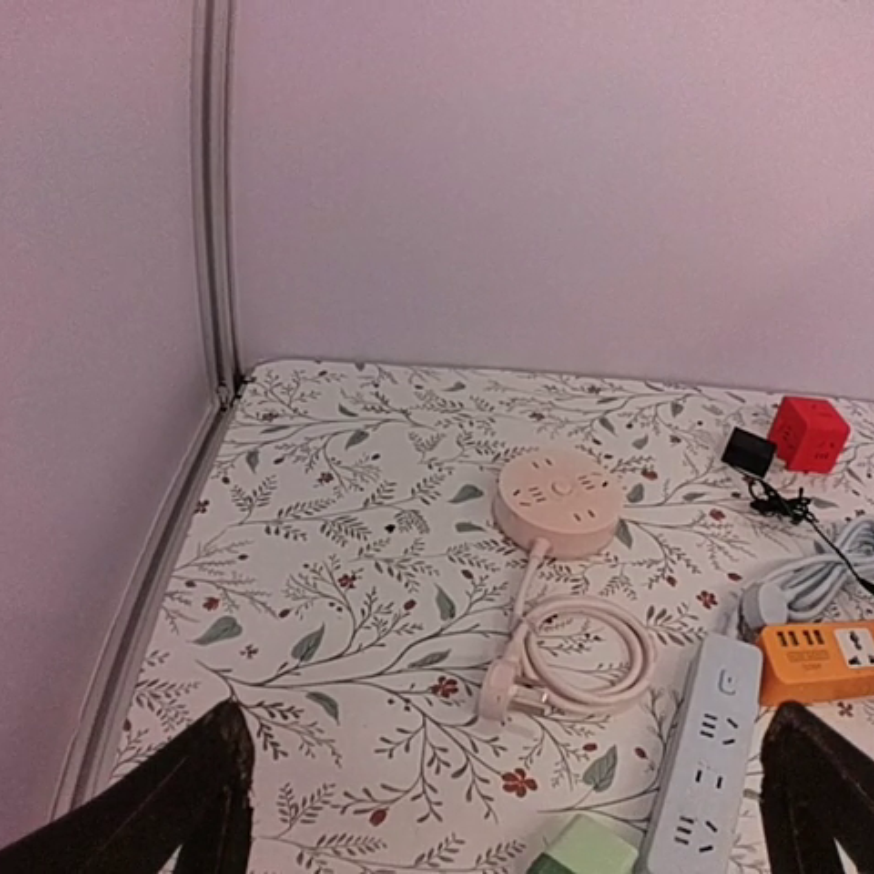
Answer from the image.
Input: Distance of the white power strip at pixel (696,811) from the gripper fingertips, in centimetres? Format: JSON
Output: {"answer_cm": 25}
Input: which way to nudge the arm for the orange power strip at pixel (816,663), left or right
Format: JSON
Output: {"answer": "right"}
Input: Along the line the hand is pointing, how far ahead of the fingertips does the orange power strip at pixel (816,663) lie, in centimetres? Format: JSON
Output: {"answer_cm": 20}
